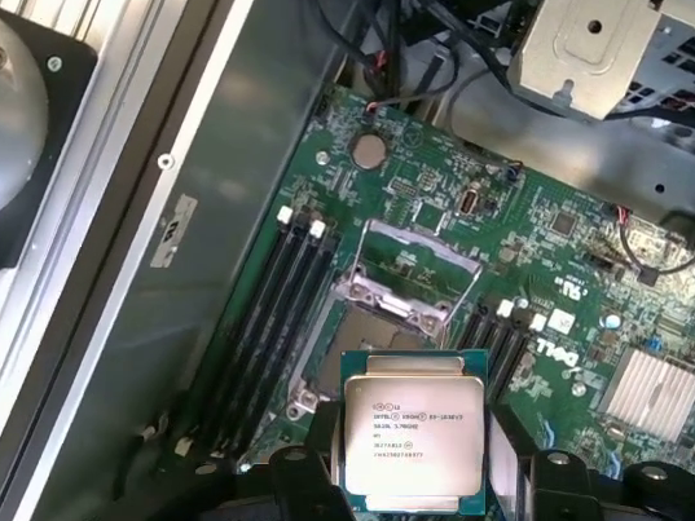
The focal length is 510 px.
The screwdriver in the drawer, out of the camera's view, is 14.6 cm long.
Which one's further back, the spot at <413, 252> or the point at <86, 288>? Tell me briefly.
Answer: The spot at <413, 252>, I'd say.
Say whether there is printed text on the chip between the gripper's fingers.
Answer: Yes, there is printed text on the chip.
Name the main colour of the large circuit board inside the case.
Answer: The large circuit board is mainly green.
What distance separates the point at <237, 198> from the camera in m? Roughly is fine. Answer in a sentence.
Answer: Its depth is about 0.26 metres.
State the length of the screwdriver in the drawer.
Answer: The screwdriver in the drawer is 14.6 cm long.
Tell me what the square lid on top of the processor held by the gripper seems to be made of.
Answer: The lid on the processor seems to be made of metal.
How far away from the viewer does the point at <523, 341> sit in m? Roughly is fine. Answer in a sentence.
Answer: The camera is 0.29 metres from the point at <523, 341>.
